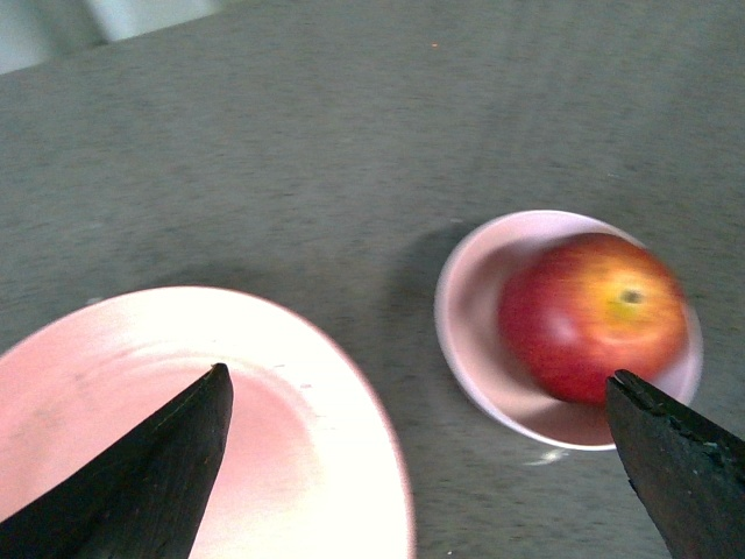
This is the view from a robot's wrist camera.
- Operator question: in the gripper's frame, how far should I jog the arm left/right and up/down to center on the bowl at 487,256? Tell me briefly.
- Move 54 mm right and 43 mm down.
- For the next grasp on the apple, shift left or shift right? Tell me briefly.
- My answer: right.
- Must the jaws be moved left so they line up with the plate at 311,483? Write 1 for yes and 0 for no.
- 1
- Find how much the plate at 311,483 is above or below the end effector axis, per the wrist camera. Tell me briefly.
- Moving 126 mm down aligns it.
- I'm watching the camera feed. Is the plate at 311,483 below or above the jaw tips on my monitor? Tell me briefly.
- The plate at 311,483 appears below the jaw tips in the photo.
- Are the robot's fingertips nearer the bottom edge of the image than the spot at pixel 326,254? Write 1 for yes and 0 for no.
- 1.
